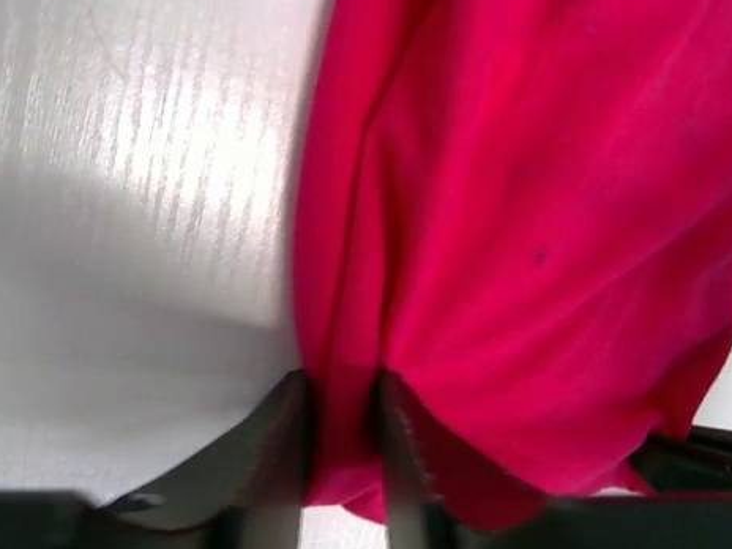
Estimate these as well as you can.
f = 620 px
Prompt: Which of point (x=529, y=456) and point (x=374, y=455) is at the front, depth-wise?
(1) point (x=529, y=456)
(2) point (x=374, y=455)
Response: (2)

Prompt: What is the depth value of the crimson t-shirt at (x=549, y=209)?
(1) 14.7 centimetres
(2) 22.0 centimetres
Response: (1)

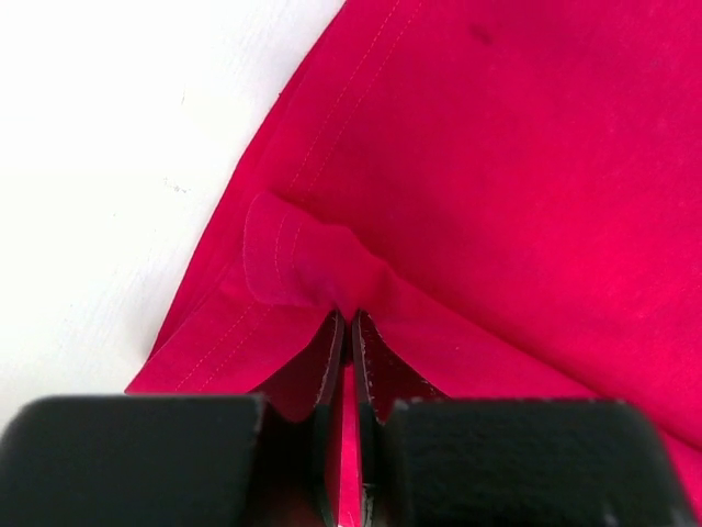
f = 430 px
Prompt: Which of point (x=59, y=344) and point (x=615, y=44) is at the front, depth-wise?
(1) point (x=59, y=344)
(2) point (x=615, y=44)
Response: (2)

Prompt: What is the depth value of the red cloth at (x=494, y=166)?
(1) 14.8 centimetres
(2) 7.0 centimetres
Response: (1)

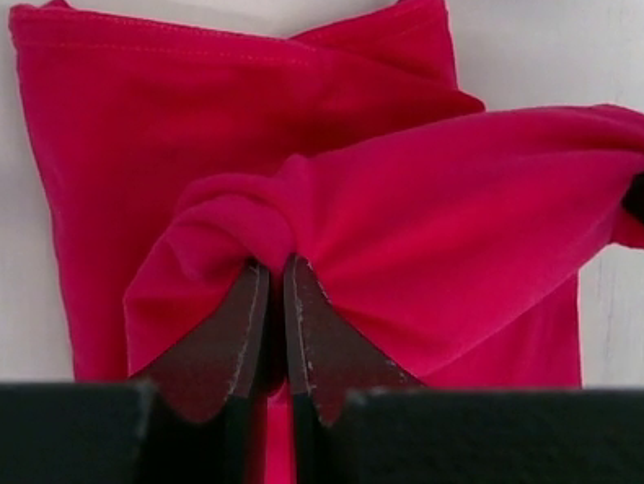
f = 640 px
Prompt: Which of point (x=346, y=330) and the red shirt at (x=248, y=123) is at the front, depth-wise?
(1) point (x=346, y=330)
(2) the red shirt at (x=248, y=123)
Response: (1)

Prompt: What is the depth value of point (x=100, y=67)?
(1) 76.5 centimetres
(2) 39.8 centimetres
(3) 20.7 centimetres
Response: (3)

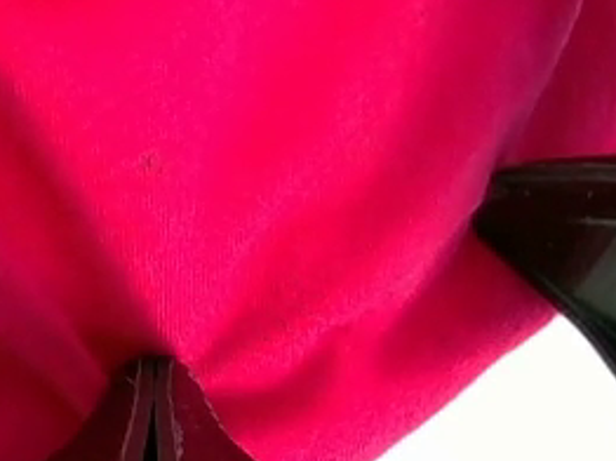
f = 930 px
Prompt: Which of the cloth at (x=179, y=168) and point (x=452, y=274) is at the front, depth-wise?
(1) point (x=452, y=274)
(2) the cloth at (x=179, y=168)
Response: (2)

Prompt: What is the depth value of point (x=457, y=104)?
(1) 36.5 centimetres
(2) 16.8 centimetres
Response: (2)

